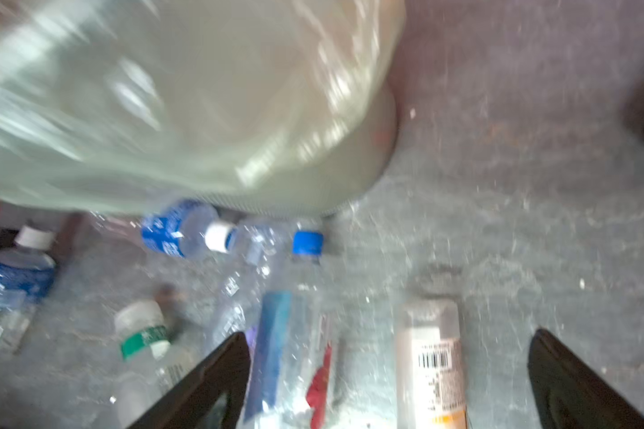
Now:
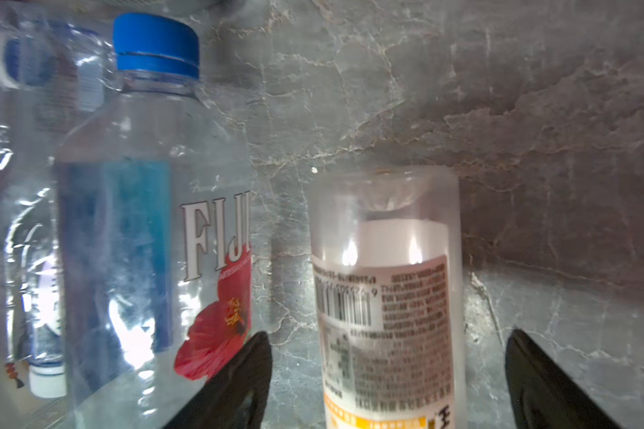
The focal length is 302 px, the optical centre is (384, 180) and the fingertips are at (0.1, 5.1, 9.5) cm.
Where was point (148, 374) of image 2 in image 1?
[295, 399]
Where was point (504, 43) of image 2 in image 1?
[455, 245]
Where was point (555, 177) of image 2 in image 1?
[481, 307]
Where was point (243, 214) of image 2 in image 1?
[333, 321]
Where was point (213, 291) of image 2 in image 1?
[322, 360]
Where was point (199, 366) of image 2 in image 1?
[313, 399]
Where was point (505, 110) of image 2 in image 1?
[457, 274]
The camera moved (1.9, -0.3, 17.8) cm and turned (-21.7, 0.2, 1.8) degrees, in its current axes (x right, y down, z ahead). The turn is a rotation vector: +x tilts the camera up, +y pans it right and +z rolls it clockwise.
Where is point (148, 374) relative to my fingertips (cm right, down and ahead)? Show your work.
Match in image 1: (295, 399)
Lens distortion: small
With the camera's turn undone = (295, 399) rotated by (21.7, -0.2, -1.8) degrees = (313, 259)
Parallax in x = 313 - 148 = 165 px
Pixels from centre = 313 - 384 = -71 px
Depth = (focal length * move right - pixels from centre * move ahead) / parallax = (302 * 1.9 - (-71) * 17.8) / 165 = (573.8 - (-1263.8)) / 165 = 1837.6 / 165 = 11.1 cm
Right of the camera ≈ -8.7 cm
Down from the camera ≈ 6.7 cm
From the fingertips = (right, down, depth) - fingertips = (-8.7, 6.7, 11.1) - (0.1, 5.1, 9.5) = (-8.8, 1.6, 1.6) cm
If I closed now, would that point be between the fingertips? no
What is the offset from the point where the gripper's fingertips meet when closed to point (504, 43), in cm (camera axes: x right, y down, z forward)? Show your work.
Match in image 1: (455, 245)
Lens distortion: small, but non-square pixels can throw off triangulation
Depth by eye ≈ 13.1 cm
Right of the camera ≈ 5.2 cm
Down from the camera ≈ -5.5 cm
From the fingertips = (right, down, depth) - fingertips = (5.2, -5.5, 13.1) - (0.1, 5.1, 9.5) = (5.1, -10.6, 3.6) cm
If I closed now, would that point be between the fingertips? no
